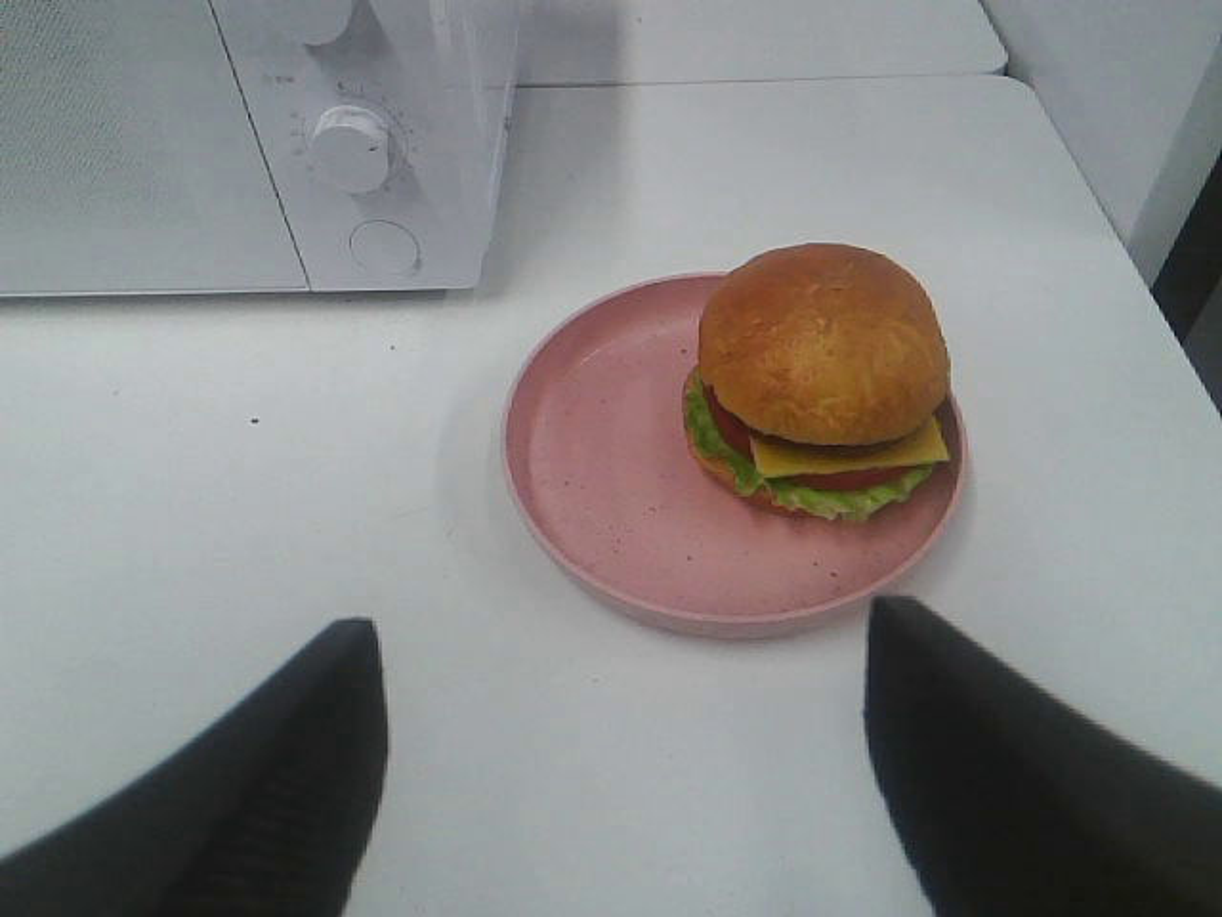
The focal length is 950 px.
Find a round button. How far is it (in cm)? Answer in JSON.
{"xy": [384, 247], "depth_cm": 49.6}
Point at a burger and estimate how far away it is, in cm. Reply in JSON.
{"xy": [816, 386], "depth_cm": 38.0}
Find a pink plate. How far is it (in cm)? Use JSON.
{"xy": [613, 495], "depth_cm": 45.1}
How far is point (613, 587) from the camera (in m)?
0.417
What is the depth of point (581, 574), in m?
0.399
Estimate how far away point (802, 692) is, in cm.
38.8
